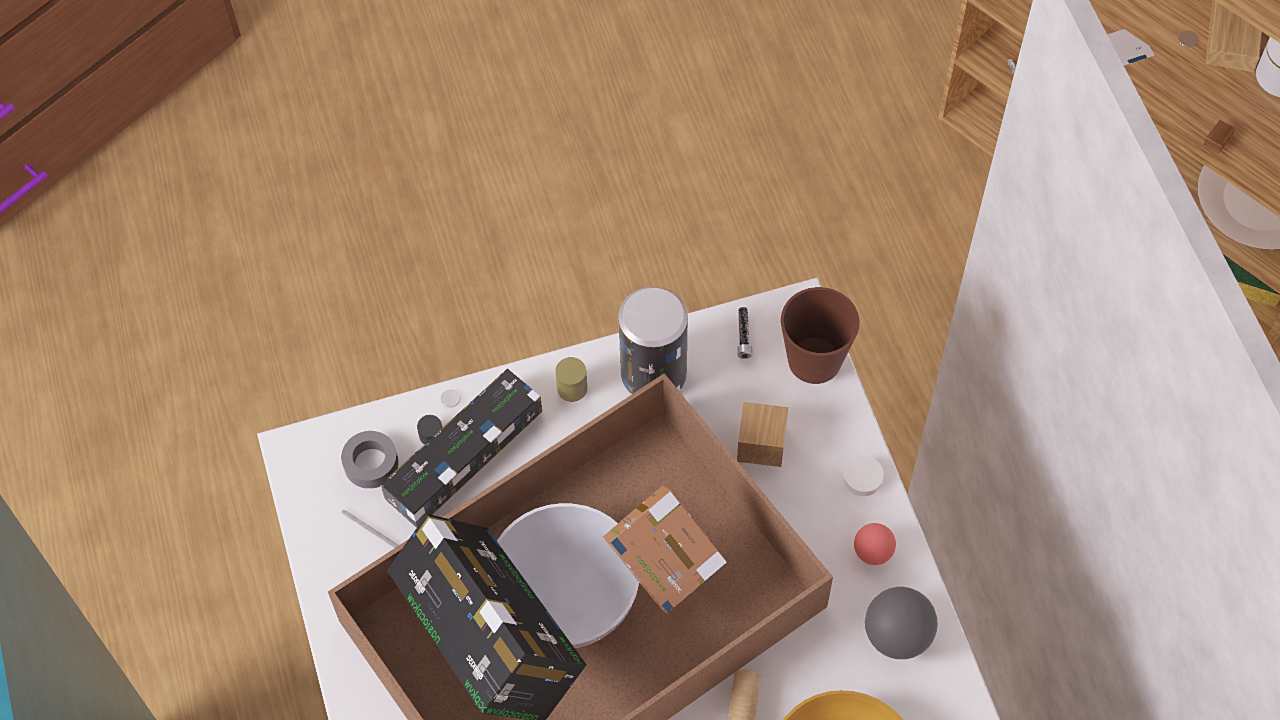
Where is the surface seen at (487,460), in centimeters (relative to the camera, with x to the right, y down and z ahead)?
(-14.9, 9.8, 198.6)

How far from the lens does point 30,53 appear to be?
2.761 m

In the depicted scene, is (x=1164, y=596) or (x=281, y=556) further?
(x=281, y=556)

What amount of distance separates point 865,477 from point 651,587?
26.0 cm

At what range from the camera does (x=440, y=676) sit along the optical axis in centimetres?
188.5

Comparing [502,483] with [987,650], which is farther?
[987,650]

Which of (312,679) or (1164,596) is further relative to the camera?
(312,679)

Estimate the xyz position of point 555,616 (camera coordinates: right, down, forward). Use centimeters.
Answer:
(-7.9, 24.1, 190.8)

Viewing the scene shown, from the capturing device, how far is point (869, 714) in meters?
1.845

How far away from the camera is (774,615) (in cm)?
183.4

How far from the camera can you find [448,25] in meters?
3.127

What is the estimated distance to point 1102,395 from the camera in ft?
6.208

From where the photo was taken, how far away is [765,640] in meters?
1.870

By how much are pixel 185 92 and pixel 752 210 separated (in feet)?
2.880

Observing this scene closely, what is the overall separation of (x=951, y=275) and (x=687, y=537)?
3.835 ft

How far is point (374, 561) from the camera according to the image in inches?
73.33

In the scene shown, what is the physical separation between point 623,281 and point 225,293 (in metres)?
0.569

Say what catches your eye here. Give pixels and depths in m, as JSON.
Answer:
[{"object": "ball", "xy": [875, 544], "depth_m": 1.905}, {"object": "bolt", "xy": [744, 335], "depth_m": 2.043}]
